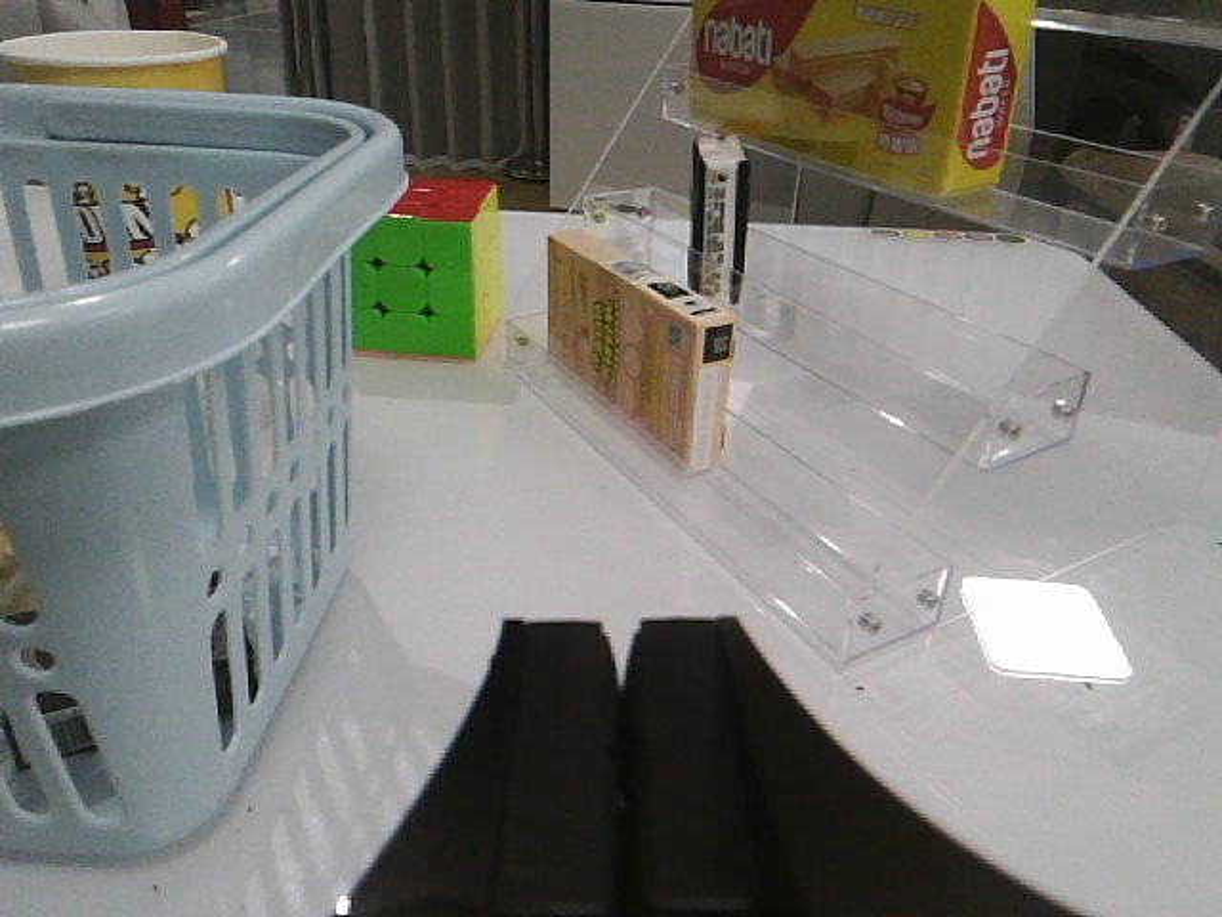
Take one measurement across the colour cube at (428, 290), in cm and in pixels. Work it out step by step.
Actual size ≈ 11.9 cm
Edges: (428, 178), (428, 358)
Size in the image = 358 - 178 = 180 px
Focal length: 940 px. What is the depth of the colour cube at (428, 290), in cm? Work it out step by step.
Depth = focal length × actual size / size in the image = 940 × 11.9 / 180 = 62.1 cm
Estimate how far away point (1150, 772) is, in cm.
32.8
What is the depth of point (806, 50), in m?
0.461
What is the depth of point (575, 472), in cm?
48.8
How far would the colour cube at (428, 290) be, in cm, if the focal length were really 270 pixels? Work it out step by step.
Depth = focal length × actual size / size in the image = 270 × 11.9 / 180 = 17.9 cm
